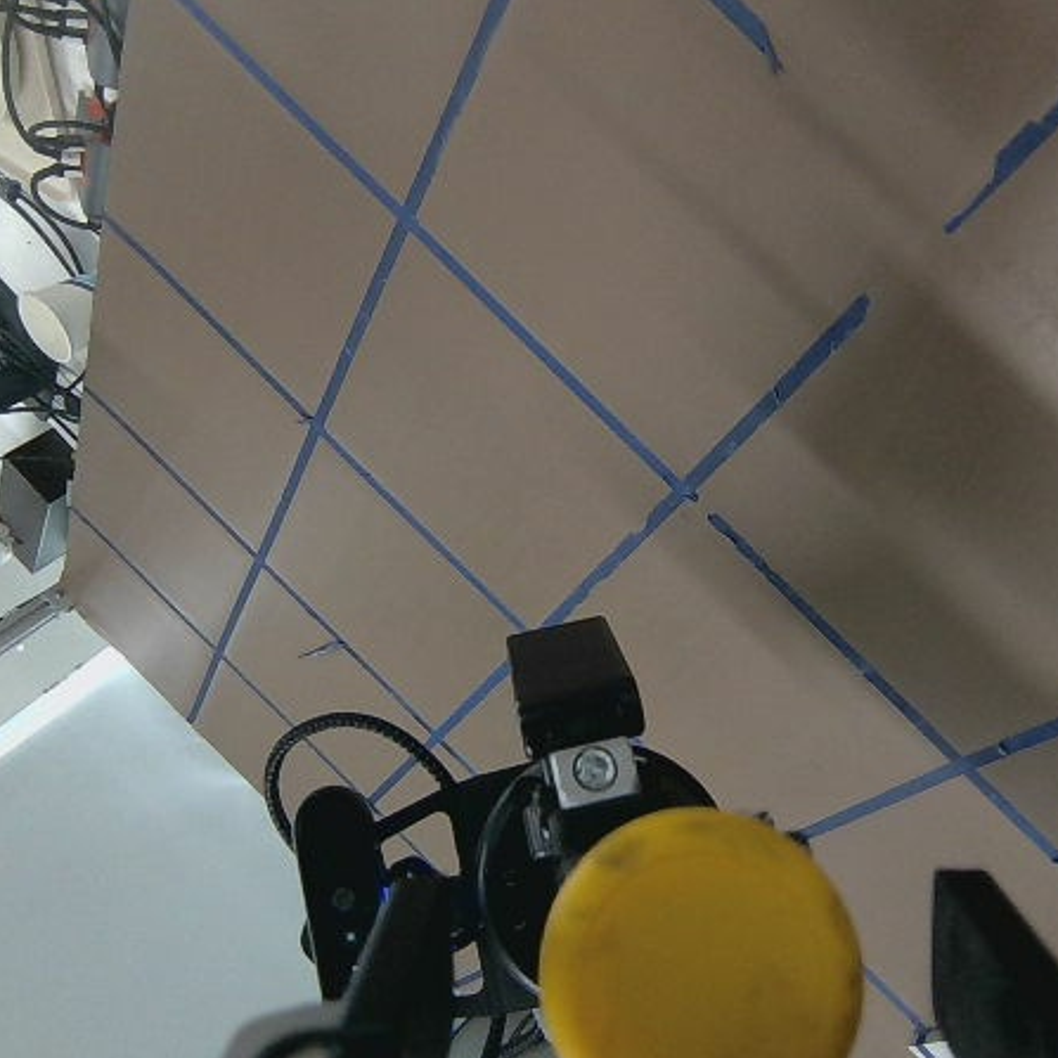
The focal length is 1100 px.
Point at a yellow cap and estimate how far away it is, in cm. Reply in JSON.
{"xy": [699, 964], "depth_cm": 18.8}
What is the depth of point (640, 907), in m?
0.19
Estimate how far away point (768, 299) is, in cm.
56.3
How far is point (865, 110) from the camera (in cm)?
48.0
